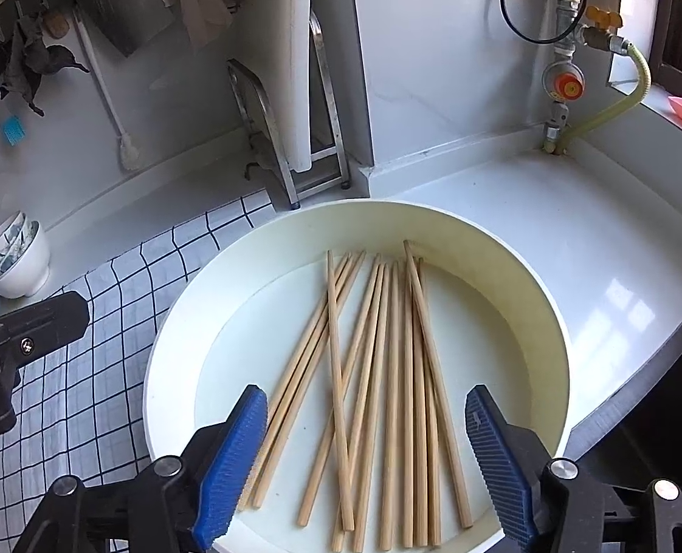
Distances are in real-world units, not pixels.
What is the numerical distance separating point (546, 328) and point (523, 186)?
27.3cm

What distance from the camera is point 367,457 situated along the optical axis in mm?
227

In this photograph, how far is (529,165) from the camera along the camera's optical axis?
18.15 inches

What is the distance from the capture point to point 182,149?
1.818 ft

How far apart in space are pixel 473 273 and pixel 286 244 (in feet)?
0.544

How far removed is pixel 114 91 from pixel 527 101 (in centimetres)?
60.0

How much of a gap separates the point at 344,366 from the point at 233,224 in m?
0.233

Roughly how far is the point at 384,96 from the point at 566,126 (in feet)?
0.894

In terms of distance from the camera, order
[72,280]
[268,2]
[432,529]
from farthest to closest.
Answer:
[72,280] > [268,2] > [432,529]

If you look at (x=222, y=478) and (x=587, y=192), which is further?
(x=587, y=192)

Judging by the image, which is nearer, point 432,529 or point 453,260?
point 432,529

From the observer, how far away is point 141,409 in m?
0.306

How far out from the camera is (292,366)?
0.924ft

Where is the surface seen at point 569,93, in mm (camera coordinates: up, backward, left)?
(230, -352, -270)

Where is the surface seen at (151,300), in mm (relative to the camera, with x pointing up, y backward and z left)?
(-24, -396, 222)

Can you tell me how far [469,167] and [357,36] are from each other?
0.237m

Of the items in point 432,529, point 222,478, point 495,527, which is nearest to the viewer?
point 222,478

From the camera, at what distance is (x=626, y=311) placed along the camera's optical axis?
0.960ft

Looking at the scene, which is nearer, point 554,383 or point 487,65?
point 554,383

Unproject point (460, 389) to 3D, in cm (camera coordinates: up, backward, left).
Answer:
(-8.2, -25.3, -8.6)

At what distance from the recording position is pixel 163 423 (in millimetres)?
225

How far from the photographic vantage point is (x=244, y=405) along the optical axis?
10.2 centimetres

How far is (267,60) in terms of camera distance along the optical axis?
0.330 meters
